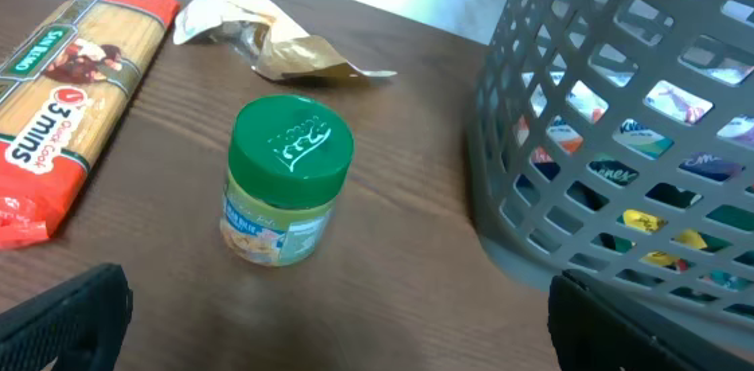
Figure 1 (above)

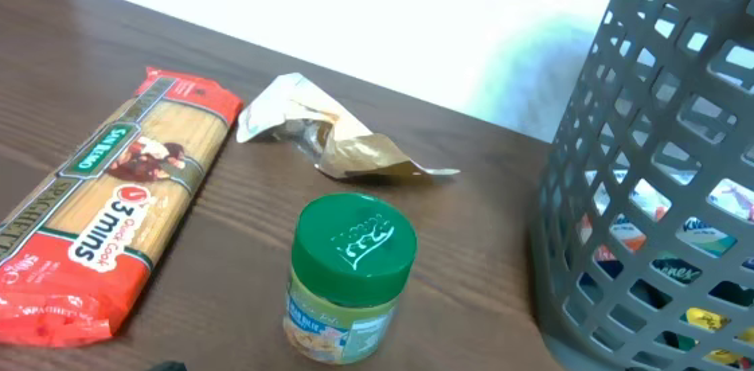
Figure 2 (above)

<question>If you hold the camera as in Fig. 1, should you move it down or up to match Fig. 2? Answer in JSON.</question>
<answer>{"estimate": "up"}</answer>
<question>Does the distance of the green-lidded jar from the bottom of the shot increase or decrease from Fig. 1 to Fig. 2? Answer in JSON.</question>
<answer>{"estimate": "decrease"}</answer>
